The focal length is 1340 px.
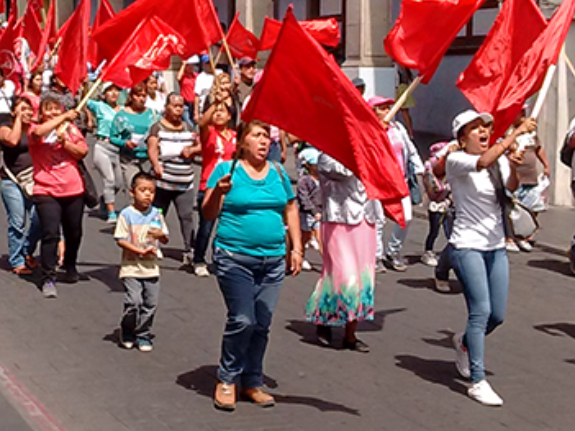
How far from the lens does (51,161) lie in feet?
35.3

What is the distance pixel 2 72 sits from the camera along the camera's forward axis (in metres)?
17.8

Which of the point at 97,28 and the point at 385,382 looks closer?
the point at 385,382

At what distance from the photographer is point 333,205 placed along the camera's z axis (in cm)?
878

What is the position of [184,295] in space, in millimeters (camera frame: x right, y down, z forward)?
(-810, 630, 10539)

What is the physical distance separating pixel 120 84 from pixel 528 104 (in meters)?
5.67

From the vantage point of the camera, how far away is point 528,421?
7.00 meters

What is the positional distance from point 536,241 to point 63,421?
24.5ft

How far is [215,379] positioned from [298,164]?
142 inches

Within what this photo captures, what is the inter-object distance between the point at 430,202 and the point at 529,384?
14.3ft

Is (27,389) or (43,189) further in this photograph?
(43,189)

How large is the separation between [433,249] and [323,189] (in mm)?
3968

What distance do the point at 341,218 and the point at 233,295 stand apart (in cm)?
173

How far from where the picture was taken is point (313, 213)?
10546mm

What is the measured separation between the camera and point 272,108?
717 cm

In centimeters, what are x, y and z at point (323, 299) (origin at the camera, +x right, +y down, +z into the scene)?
(23, 54, 870)

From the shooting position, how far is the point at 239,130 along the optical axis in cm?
734

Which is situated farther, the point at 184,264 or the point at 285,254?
the point at 184,264

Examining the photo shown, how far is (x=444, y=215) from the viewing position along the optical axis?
11.8m

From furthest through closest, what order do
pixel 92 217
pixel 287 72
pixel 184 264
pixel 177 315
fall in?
1. pixel 92 217
2. pixel 184 264
3. pixel 177 315
4. pixel 287 72

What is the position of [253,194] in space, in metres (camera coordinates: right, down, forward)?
(-0.19, -0.11, 7.22)

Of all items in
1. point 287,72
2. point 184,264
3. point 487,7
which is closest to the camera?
point 287,72

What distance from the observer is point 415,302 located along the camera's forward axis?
10.4 meters
